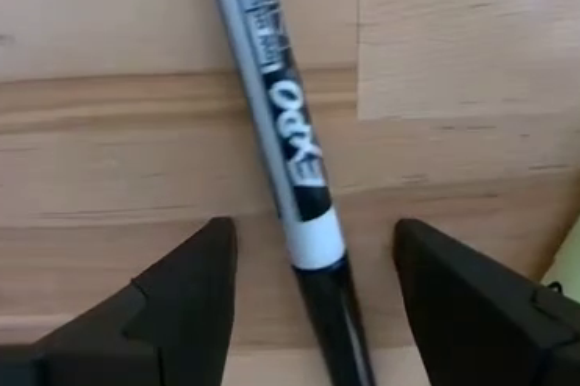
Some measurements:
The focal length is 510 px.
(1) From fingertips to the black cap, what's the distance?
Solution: 20 mm
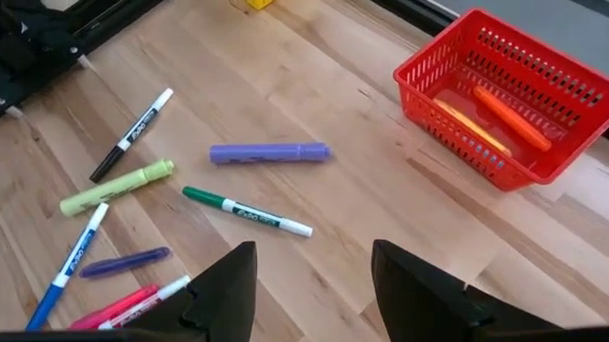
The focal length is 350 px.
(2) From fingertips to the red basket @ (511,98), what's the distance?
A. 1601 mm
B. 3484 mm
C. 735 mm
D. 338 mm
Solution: D. 338 mm
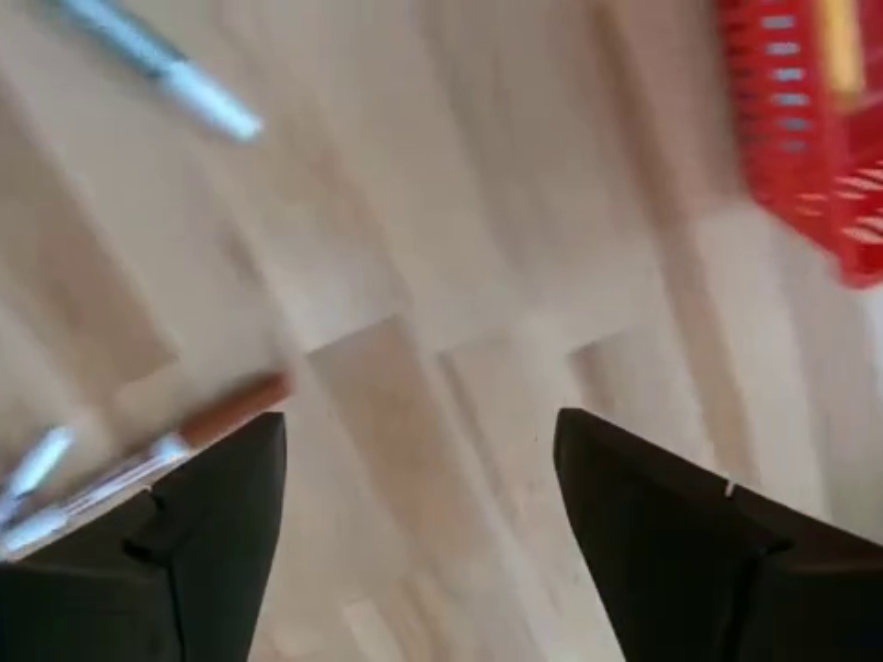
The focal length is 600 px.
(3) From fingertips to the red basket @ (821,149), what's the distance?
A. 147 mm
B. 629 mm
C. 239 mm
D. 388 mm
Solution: A. 147 mm
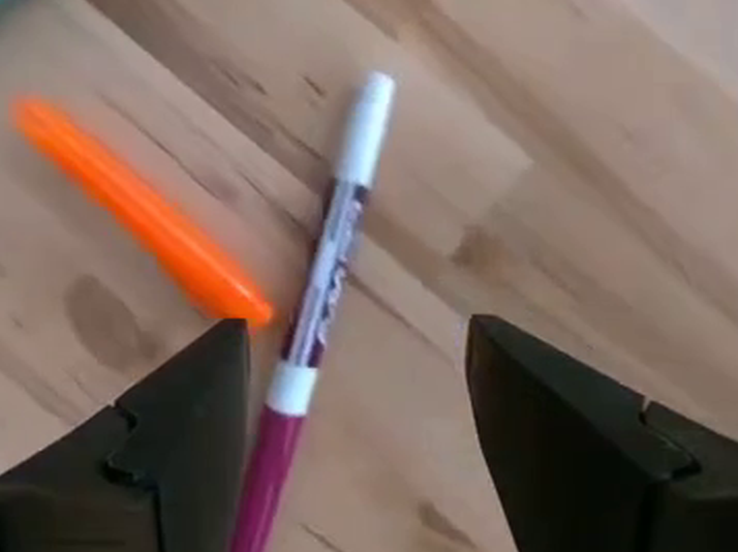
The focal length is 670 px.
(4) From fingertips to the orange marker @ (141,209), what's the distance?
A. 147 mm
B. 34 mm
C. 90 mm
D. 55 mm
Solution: C. 90 mm
